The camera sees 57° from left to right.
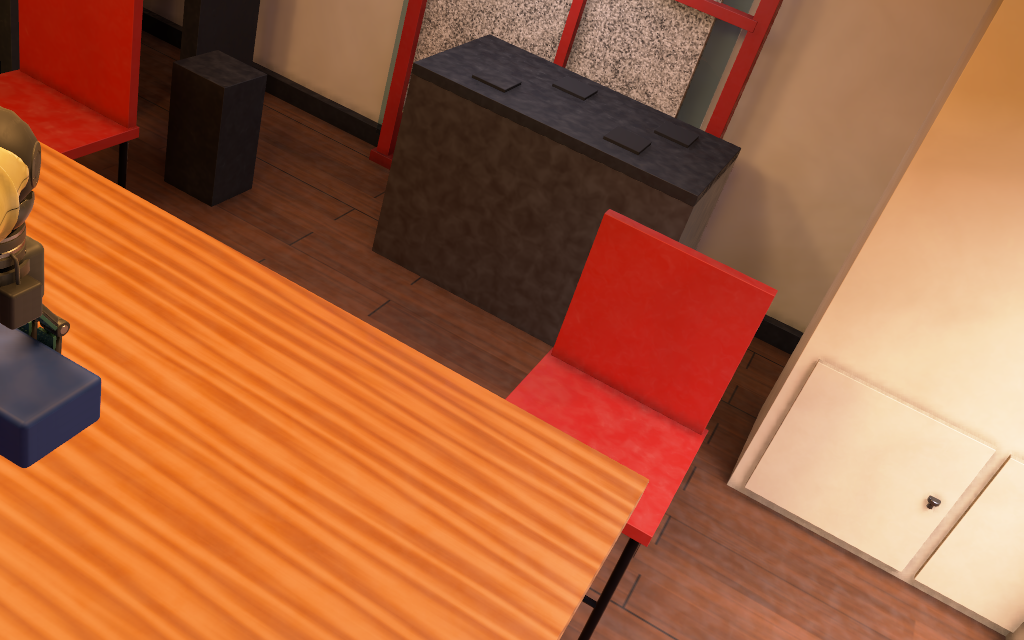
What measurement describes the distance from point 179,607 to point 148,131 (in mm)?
3053

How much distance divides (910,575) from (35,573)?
2.524 meters

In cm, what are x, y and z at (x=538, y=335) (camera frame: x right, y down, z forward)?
(9.5, 5.6, 338.3)

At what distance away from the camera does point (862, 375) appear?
2.668 metres

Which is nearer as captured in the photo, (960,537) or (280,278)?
(280,278)

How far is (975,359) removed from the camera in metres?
2.509

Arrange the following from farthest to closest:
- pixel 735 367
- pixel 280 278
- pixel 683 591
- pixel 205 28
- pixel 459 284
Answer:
pixel 205 28, pixel 459 284, pixel 683 591, pixel 735 367, pixel 280 278

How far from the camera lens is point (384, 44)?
4.118 meters

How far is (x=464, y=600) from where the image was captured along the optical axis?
1.313 m

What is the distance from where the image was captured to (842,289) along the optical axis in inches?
101.93

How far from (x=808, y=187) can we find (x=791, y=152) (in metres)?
0.149

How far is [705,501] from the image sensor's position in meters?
2.931

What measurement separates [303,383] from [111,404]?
0.301 meters

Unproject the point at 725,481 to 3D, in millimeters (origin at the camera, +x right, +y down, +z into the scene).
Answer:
(690, 522, 3037)

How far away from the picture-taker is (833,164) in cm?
349.2

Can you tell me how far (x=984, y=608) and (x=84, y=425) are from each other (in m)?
2.730

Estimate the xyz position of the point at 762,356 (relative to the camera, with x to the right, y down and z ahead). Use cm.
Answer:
(99.2, 14.5, 372.4)

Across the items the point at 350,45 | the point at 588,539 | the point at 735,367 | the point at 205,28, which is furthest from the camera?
the point at 350,45

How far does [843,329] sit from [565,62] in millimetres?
1572

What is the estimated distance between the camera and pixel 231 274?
176.9 cm

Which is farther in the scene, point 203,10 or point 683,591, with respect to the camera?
point 203,10

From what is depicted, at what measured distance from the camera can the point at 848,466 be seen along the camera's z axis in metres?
2.784

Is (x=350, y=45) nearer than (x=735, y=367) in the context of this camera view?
No
